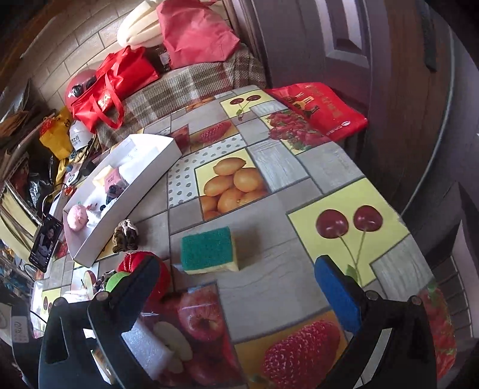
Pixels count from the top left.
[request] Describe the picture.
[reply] A gripper with dark fingers reaches over a table with a fruit-print cover, holding a green and yellow sponge, a white box of small items and a red packet, with red bags behind.
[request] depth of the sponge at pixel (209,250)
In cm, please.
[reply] 18.4 centimeters
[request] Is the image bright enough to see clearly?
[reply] Yes, the scene is lit well enough to make out the main objects.
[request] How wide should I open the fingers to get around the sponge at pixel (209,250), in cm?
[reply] 4.4 centimeters
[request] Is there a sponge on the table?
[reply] Yes, a green and yellow sponge is on the table.
